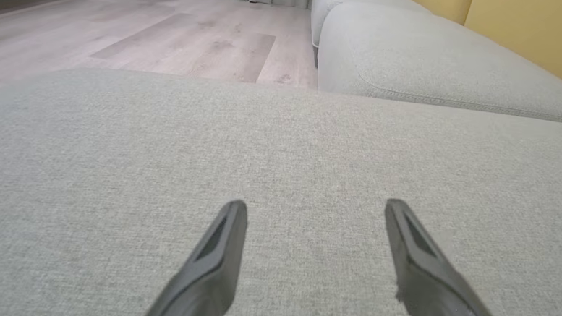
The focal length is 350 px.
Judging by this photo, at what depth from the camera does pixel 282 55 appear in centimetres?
199.7

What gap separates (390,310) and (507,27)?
4.513 feet

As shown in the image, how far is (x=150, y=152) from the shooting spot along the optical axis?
27.5 cm

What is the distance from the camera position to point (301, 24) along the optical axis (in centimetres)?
284.3

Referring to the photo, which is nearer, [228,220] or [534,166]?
[228,220]

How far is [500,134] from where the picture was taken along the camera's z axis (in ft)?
1.186

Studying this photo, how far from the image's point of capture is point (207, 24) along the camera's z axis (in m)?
2.477

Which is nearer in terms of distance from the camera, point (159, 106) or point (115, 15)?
point (159, 106)

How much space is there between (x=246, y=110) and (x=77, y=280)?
218mm

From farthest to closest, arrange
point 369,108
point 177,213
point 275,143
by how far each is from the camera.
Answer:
point 369,108
point 275,143
point 177,213

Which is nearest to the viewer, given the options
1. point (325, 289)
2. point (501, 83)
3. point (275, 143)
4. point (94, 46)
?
point (325, 289)

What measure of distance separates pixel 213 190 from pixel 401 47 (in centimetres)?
69.7

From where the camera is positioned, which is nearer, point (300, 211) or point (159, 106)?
point (300, 211)

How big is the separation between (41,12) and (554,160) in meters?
2.672

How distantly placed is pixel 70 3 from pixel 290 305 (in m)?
2.970

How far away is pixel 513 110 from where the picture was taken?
62.5 centimetres

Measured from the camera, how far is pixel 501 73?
0.707 meters

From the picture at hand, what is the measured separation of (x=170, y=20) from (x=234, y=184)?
7.991 feet

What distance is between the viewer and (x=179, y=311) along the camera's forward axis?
0.226 feet

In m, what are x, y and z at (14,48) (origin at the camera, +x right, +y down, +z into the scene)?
(-1.155, -0.476, 1.637)

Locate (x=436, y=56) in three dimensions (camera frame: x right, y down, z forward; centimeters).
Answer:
(33.7, -22.2, 75.2)

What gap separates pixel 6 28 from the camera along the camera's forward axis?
1.877 m

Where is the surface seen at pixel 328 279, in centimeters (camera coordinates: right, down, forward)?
(2.5, 6.5, 18.4)
